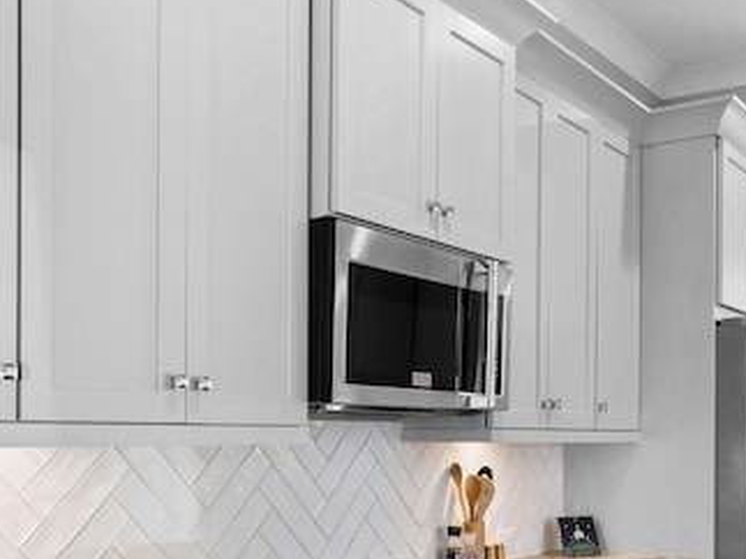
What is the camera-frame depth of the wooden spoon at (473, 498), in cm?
332.0
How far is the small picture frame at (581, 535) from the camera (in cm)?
390.0
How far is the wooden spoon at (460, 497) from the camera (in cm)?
335.1
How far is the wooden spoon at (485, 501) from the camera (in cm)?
332.2
